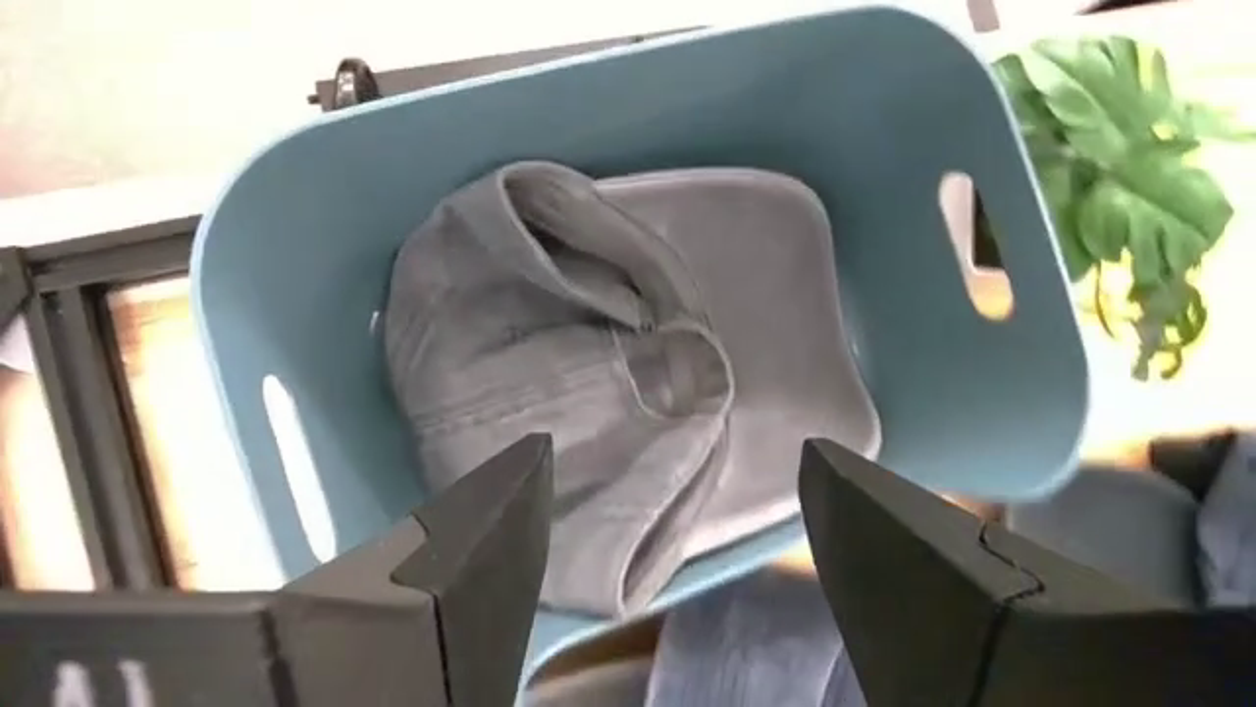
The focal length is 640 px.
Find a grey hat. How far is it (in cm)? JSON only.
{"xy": [611, 393], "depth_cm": 28.2}
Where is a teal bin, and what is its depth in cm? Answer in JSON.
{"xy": [1021, 354], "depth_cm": 25.3}
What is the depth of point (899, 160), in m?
0.275
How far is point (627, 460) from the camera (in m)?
0.278
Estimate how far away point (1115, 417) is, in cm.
38.0
